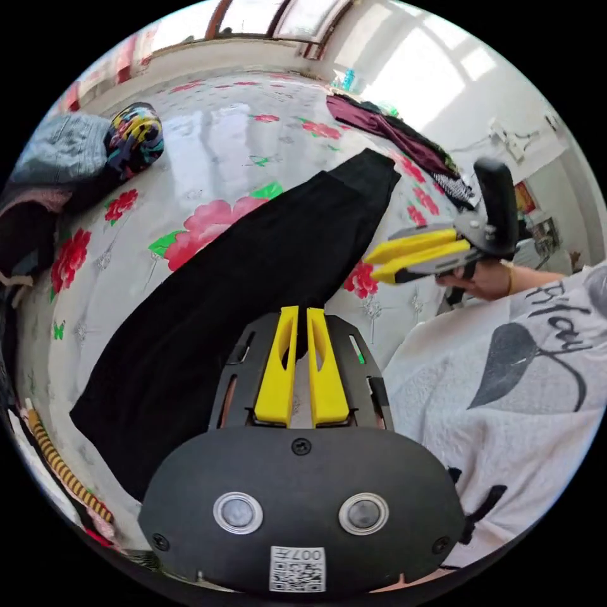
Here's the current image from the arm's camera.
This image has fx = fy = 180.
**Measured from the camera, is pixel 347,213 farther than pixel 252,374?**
yep

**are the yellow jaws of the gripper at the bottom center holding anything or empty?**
they look empty, with nothing gripped between them.

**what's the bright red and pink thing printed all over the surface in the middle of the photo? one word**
flowers

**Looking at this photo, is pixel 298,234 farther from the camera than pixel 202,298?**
yep

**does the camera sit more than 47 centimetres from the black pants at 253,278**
nope

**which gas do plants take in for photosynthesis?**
carbon dioxide

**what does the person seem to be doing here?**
they seem to be using hand-held grippers to fold or arrange clothes.

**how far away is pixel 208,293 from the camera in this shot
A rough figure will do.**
~22 centimetres

